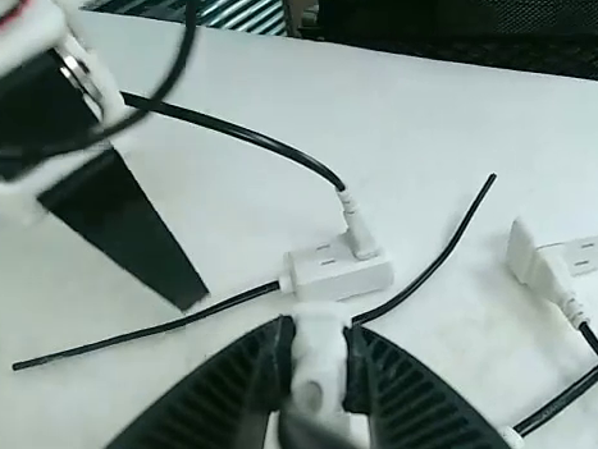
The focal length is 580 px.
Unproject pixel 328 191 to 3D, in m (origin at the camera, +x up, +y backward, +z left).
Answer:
(0.020, -0.350, -0.018)

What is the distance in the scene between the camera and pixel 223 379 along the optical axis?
108 mm

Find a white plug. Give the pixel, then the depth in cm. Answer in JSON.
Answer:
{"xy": [316, 385], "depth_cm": 11.6}

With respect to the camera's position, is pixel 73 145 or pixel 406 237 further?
pixel 406 237

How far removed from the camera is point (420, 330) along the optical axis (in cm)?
26.5

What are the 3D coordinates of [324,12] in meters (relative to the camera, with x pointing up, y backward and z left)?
(0.290, -0.804, -0.036)

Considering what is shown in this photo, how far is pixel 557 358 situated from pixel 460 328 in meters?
0.044

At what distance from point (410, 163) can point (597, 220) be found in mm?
125

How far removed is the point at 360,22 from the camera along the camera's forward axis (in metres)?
0.774

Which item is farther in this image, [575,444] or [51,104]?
[575,444]

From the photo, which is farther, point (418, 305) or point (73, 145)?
point (418, 305)

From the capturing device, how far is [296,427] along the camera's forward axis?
0.098 metres

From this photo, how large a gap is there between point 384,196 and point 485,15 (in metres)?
0.411

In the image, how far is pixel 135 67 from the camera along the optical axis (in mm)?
502

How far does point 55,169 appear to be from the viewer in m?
0.153

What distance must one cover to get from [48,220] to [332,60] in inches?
10.03

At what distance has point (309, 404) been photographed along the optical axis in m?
0.116

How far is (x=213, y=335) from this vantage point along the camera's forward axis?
0.902 ft
